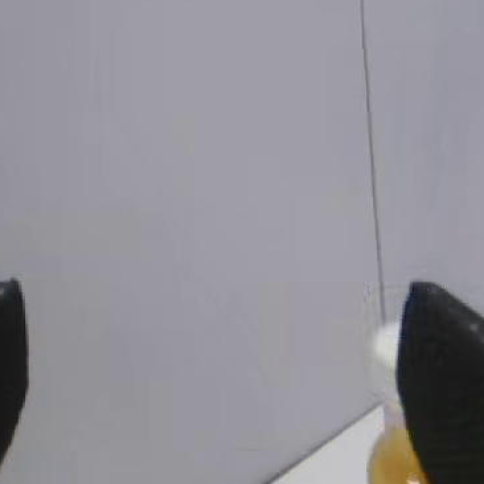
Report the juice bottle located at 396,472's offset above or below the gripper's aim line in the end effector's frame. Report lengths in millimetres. down 143
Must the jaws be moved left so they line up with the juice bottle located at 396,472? No.
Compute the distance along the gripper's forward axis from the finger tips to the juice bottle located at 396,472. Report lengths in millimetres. 106
